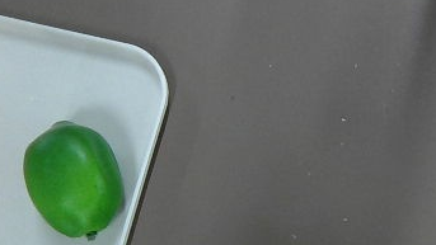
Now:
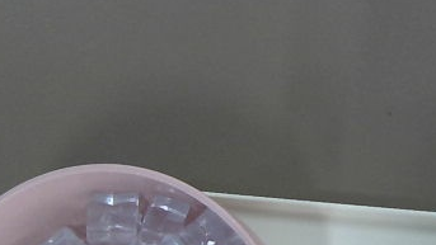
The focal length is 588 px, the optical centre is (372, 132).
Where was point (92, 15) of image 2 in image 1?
out of view
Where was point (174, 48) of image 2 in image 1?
out of view
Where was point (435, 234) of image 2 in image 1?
[36, 44]
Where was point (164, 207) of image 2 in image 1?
out of view
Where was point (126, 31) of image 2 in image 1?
out of view
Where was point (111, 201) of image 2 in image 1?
out of view
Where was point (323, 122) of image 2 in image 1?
out of view
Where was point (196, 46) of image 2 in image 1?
out of view
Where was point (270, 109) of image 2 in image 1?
out of view
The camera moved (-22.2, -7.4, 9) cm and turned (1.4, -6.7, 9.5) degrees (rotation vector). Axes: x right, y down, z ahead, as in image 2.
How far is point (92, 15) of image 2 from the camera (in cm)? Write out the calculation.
Same point in image 1: out of view, so can't triangulate
Depth by eye ≈ 40.4 cm
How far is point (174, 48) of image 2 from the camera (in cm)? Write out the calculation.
Same point in image 1: out of view, so can't triangulate
Depth by eye ≈ 38.8 cm
